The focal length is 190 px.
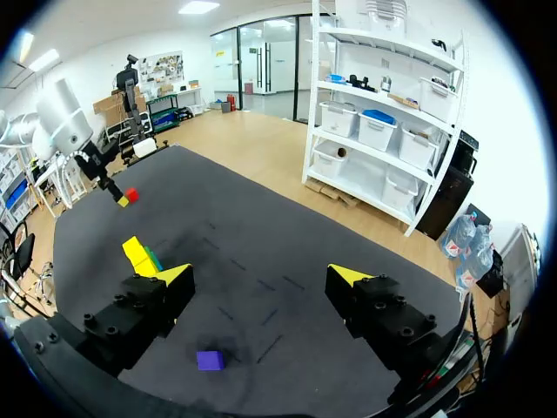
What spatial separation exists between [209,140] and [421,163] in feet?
8.514

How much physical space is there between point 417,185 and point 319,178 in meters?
0.866

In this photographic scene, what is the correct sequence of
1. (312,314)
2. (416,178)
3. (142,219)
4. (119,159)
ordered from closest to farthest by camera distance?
(312,314) → (142,219) → (416,178) → (119,159)

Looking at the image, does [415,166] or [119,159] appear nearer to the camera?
[415,166]

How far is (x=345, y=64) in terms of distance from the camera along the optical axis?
1.213 m

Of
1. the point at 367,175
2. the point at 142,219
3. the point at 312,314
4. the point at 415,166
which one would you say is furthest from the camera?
the point at 367,175

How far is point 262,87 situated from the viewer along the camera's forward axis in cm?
325.3

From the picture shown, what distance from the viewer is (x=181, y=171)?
57.2 cm

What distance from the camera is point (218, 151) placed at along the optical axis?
2232 millimetres

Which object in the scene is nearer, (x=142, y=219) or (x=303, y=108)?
(x=142, y=219)

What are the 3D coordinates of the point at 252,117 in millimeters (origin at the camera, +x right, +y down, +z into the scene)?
(-278, -1663, 3326)

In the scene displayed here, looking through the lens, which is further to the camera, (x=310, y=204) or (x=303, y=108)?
(x=303, y=108)

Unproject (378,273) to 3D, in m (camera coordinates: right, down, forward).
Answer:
(0.217, 0.137, 0.295)

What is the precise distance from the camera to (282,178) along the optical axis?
1793mm

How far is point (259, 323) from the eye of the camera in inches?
9.48

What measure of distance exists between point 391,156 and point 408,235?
0.689m

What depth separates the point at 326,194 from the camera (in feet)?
5.170

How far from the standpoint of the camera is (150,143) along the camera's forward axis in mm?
1847

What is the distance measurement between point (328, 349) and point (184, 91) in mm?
4317

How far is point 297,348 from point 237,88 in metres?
4.385

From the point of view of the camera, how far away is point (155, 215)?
41.4 cm

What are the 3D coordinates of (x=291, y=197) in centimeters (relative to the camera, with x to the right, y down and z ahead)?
(20.7, -5.1, 158.4)

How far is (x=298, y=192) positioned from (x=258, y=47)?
10.677ft
